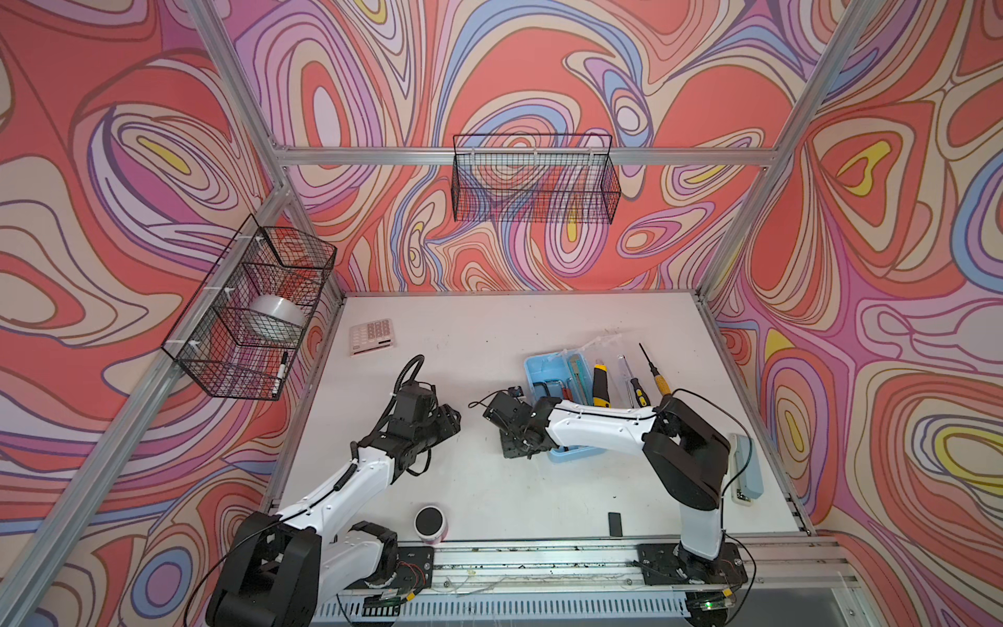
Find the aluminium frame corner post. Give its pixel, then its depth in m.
(742, 234), 1.089 m
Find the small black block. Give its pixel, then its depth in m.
(615, 525), 0.795 m
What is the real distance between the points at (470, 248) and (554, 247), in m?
0.254
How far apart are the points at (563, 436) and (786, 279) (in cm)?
70.8
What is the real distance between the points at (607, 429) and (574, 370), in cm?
39.6
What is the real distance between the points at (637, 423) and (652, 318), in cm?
72.5
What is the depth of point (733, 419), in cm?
52.4
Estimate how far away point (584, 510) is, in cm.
82.4
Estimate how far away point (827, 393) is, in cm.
79.8
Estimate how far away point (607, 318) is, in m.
1.180
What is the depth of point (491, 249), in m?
1.164
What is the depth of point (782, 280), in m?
0.924
